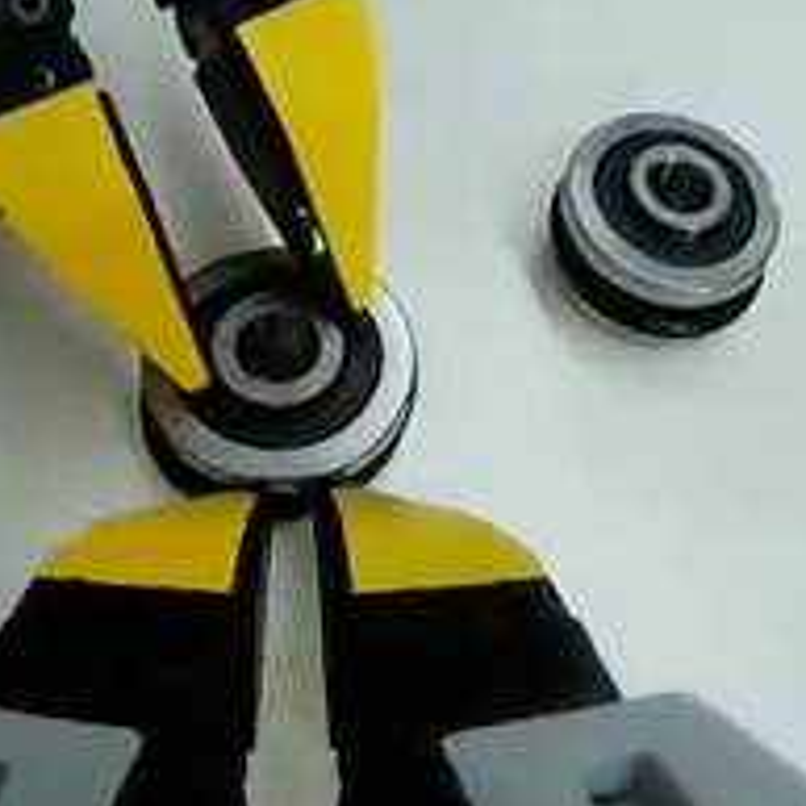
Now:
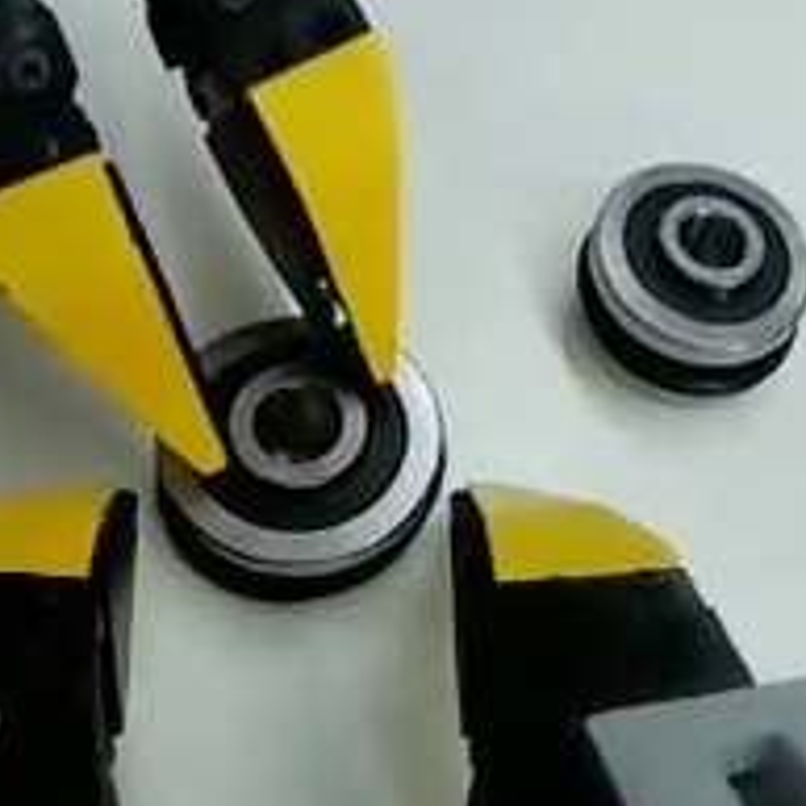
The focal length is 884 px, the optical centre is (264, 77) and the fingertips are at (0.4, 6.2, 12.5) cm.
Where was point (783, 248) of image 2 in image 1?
[749, 197]
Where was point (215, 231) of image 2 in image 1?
[202, 162]
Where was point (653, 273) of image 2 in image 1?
[622, 215]
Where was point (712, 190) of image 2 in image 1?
[682, 138]
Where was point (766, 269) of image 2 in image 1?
[732, 216]
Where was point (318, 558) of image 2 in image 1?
[292, 476]
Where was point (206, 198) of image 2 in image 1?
[194, 130]
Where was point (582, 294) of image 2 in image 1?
[553, 232]
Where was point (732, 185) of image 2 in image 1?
[702, 135]
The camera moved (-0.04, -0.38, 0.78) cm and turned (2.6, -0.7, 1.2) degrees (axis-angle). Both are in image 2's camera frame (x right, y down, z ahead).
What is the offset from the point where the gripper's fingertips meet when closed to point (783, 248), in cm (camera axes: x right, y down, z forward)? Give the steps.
Same point in image 1: (749, 197)
Lens distortion: too large to triangulate
Depth by eye ≈ 13.4 cm
Right of the camera ≈ 9.1 cm
Down from the camera ≈ 3.0 cm
Offset = (right, down, depth) − fingertips = (9.1, 3.0, 13.4) − (0.4, 6.2, 12.5) = (8.7, -3.2, 0.9) cm
Is that point where the fingertips would close? no
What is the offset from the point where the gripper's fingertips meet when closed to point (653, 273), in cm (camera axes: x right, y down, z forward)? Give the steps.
Same point in image 1: (622, 215)
Lens distortion: too large to triangulate
Depth by eye ≈ 13.5 cm
Right of the camera ≈ 6.5 cm
Down from the camera ≈ 3.3 cm
Offset = (right, down, depth) − fingertips = (6.5, 3.3, 13.5) − (0.4, 6.2, 12.5) = (6.1, -2.9, 1.0) cm
Is that point where the fingertips would close? no
